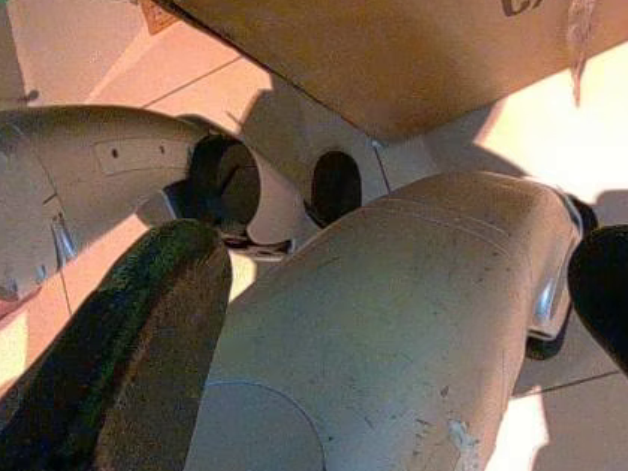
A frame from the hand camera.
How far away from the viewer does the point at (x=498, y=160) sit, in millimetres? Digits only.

635

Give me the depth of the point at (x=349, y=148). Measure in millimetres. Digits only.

706

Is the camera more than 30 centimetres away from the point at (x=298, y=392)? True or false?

false

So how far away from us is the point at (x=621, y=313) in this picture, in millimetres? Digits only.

90

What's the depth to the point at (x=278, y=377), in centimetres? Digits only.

13.4

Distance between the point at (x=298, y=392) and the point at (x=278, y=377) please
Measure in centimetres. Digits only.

0.6

